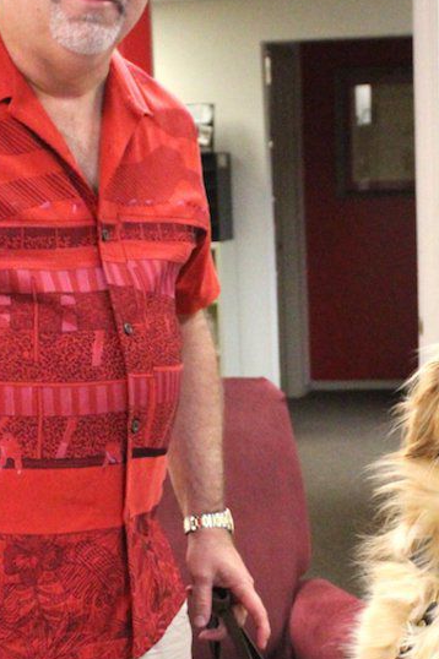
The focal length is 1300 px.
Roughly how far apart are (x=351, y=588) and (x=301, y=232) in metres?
5.38

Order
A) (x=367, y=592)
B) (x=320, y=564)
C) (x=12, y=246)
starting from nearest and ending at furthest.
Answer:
(x=12, y=246)
(x=367, y=592)
(x=320, y=564)

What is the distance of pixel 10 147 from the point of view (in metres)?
1.56

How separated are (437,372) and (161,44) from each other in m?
6.89

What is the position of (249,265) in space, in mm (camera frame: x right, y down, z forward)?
(203, -426, 8880)

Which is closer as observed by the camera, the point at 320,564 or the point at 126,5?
the point at 126,5

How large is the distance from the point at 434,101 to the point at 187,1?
4300 millimetres

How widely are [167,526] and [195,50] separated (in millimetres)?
6246

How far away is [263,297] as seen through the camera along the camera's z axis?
8853 mm

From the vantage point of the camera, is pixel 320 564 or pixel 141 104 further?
pixel 320 564

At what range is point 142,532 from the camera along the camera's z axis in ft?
5.42

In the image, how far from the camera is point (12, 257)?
4.98 feet

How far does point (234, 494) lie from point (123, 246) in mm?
1336

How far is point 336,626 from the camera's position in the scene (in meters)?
2.61

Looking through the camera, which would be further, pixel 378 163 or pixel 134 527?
pixel 378 163

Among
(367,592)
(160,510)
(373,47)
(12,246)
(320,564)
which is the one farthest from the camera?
(373,47)

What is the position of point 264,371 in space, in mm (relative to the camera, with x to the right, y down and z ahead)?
(307, 292, 8975)

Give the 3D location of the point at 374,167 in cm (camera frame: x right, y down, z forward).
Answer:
(117, -121, 1002)

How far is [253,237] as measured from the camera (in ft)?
29.2

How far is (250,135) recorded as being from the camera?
28.5 ft

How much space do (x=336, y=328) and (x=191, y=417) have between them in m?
8.28

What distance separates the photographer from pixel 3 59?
5.24 ft

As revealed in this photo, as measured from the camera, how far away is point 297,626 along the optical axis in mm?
2699
